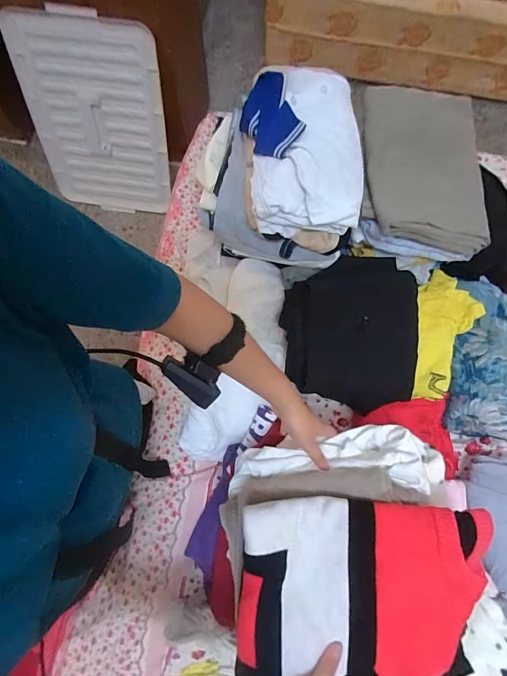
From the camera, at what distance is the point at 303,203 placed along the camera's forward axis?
55.4 centimetres

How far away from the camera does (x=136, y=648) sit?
584 mm

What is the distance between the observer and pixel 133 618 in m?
0.591

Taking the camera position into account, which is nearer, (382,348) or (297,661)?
(297,661)

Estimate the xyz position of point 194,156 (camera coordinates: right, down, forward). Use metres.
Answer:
(-0.141, -0.432, 0.877)

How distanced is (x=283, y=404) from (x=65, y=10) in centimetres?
130.8

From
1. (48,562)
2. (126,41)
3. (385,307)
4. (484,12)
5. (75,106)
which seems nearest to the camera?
(48,562)

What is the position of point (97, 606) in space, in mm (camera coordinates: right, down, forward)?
(-259, 445, 609)

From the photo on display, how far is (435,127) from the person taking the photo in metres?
0.627

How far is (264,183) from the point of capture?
1.819 feet

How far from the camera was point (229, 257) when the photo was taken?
2.615 ft

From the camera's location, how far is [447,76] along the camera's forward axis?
1.614 m

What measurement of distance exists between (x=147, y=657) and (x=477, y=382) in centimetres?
72.5

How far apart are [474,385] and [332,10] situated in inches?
62.31

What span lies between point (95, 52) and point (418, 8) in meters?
1.185

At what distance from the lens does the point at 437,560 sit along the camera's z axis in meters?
0.408

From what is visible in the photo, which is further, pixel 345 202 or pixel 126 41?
pixel 126 41

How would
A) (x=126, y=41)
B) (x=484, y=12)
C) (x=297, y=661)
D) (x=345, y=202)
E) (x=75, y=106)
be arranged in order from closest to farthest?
(x=297, y=661), (x=345, y=202), (x=126, y=41), (x=75, y=106), (x=484, y=12)

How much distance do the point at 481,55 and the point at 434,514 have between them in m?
1.849

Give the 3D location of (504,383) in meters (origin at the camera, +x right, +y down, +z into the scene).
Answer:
(0.456, 0.083, 0.667)

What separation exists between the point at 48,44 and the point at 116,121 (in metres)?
0.261

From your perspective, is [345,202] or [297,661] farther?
[345,202]

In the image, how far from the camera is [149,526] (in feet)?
2.078
